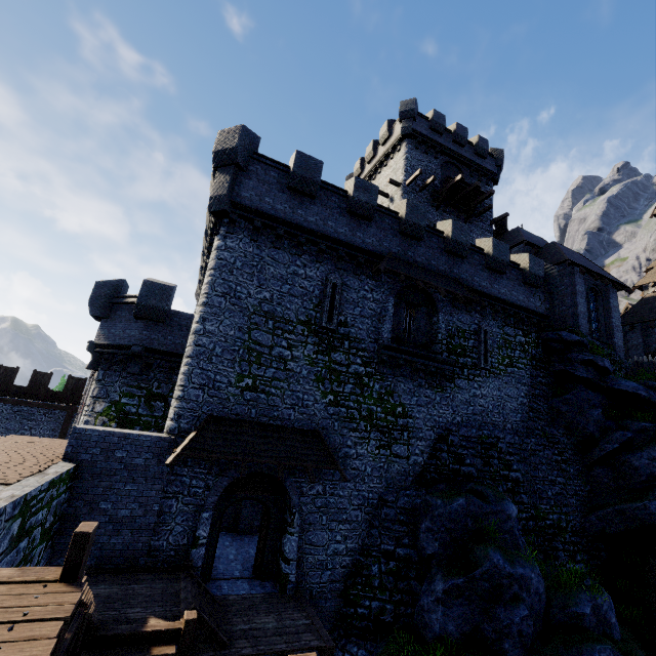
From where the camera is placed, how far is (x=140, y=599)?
8547 mm

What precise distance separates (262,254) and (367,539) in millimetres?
12438

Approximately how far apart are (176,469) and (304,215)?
11.3 metres

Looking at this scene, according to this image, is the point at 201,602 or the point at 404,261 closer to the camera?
the point at 201,602

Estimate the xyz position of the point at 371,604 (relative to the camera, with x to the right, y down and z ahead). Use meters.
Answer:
(1.60, 10.15, 12.05)

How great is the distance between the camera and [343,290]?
600 inches

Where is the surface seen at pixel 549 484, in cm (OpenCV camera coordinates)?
(1154, 813, 1706)

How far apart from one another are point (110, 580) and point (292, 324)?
9773 millimetres

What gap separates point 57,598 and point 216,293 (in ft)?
34.8

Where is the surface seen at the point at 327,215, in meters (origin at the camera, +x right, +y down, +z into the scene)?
(-0.02, -5.22, 15.26)

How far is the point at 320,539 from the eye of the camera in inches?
492

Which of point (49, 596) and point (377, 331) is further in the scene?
point (377, 331)

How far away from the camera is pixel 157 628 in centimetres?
745

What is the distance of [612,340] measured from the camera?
22.9 m

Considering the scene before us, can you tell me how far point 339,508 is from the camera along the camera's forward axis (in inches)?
514

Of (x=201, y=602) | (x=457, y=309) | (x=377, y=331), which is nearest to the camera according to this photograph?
(x=201, y=602)

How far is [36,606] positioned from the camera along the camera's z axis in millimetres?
3057

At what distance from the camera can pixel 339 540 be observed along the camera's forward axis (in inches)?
504

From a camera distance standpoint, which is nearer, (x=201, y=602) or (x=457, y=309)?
(x=201, y=602)

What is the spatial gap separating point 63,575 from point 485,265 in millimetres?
20399

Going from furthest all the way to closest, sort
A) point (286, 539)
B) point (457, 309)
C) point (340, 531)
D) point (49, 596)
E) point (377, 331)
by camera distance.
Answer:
point (457, 309) → point (377, 331) → point (340, 531) → point (286, 539) → point (49, 596)

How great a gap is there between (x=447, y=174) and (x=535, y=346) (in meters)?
17.1

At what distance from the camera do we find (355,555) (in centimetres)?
1291
